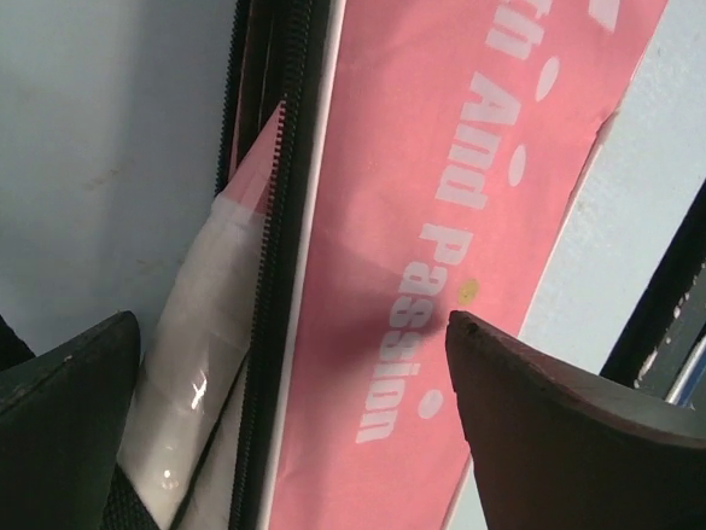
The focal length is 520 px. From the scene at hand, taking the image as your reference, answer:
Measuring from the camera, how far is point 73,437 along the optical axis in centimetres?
9.9

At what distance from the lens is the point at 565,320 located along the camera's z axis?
0.269 m

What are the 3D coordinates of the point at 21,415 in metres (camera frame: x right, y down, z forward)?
(-0.055, 0.025, 0.080)

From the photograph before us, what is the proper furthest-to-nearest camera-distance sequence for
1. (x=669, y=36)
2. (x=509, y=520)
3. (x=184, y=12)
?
(x=669, y=36), (x=184, y=12), (x=509, y=520)

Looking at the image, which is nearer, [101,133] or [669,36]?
[101,133]

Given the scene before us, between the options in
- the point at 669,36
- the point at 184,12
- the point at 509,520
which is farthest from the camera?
the point at 669,36

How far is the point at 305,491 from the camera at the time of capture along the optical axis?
0.476 feet

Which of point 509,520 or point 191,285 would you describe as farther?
point 191,285

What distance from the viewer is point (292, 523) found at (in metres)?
0.146

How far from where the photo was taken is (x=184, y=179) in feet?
0.470

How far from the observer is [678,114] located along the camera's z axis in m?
0.267

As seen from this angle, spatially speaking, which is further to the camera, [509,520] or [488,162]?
[488,162]

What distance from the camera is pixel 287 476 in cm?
13.9

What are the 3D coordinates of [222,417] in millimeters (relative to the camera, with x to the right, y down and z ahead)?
(-36, 42, 140)

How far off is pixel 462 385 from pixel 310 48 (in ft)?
0.297

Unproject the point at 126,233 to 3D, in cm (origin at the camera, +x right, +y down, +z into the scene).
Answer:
(-6.3, -0.9, 13.8)

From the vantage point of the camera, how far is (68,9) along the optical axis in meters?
0.115

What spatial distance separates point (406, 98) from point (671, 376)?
312 millimetres

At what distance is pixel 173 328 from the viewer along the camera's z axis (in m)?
0.133

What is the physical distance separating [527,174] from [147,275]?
118mm

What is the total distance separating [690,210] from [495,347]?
0.251 meters

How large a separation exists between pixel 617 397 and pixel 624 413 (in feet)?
0.034
